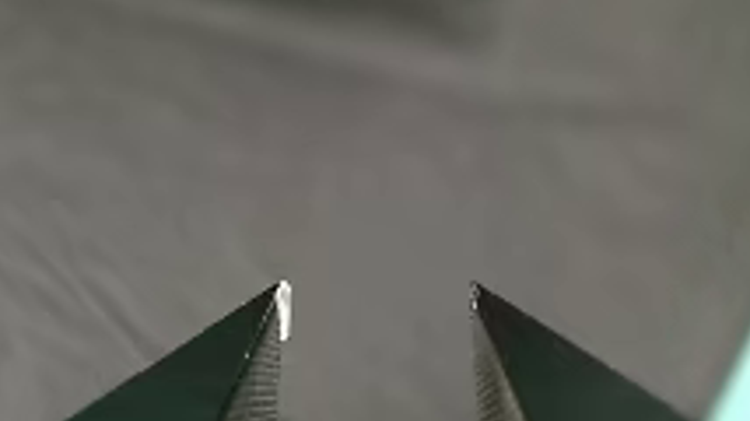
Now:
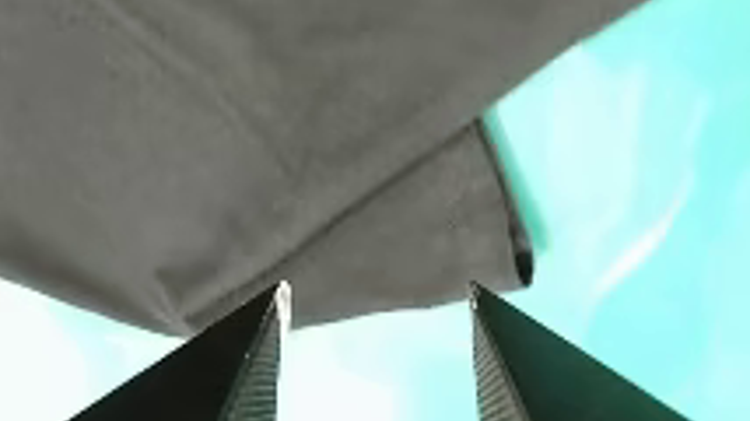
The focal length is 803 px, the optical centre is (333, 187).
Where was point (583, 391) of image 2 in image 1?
on the gripper
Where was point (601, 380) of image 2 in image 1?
on the gripper
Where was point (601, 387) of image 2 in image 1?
on the gripper
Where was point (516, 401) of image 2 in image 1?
on the gripper
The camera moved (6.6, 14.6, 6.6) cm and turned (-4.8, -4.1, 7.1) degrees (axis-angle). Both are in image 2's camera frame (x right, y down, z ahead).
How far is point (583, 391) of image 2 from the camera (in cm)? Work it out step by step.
Match in image 1: it moves with the camera, so can't triangulate
Estimated depth ~ 11.3 cm
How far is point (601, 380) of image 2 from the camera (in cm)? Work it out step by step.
Match in image 1: it moves with the camera, so can't triangulate
Estimated depth ~ 11.7 cm
